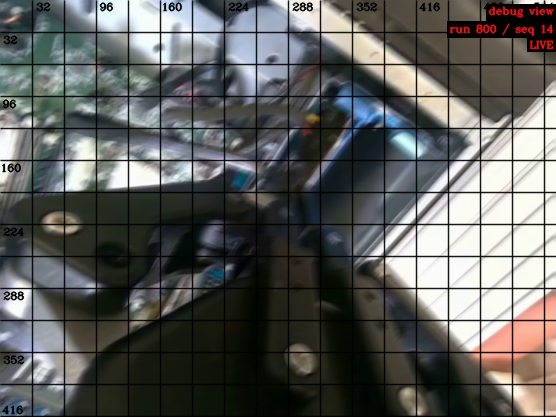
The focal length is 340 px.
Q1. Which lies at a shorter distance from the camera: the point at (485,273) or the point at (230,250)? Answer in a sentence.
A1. Between the point at (485,273) and the point at (230,250), the one more in the foreground is the point at (230,250).

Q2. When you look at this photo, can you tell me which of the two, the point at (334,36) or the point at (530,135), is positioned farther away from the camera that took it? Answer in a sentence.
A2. Out of the point at (334,36) and the point at (530,135), the one further from the camera is the point at (530,135).

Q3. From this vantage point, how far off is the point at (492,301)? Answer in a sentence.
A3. Seen from the camera, the point at (492,301) lies at a depth of 15.5 in.

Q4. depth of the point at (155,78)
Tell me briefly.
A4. The point at (155,78) sits 11.7 in from the camera.

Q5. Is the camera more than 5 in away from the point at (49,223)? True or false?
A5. False.

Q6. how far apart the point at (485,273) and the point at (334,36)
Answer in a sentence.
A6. In the real scene, the point at (485,273) and the point at (334,36) are separated by 13.8 in, point to point.

